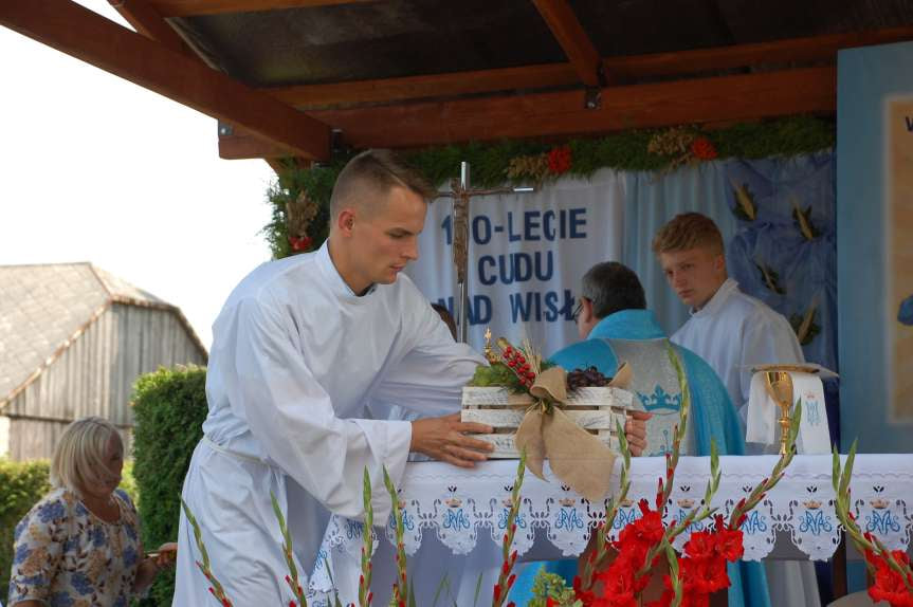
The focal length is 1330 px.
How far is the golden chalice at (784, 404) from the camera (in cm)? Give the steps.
Edge pixels: (771, 368), (788, 449)
Real size ≈ 22.6 cm
Apparent size = √((788 − 771)² + (449 − 368)²) = 83 px
Depth = focal length × real size / apparent size = 1330 × 22.6 / 83 = 362.1 cm
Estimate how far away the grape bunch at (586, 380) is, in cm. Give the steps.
Edge pixels: (566, 385), (612, 378)
Real size ≈ 11.9 cm
Apparent size = √((612 − 566)² + (385 − 378)²) = 47 px
Depth = focal length × real size / apparent size = 1330 × 11.9 / 47 = 336.7 cm
